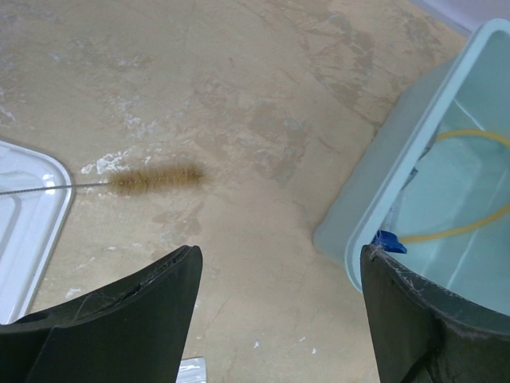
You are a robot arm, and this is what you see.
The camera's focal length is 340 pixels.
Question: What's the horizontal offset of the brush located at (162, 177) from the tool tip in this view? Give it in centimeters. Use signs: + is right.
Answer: -13.0

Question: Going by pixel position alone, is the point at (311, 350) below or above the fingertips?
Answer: below

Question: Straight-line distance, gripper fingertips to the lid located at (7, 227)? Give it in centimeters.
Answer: 28.1

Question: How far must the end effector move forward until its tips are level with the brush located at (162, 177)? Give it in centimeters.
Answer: 16.6

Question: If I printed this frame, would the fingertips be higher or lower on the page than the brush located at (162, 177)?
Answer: lower

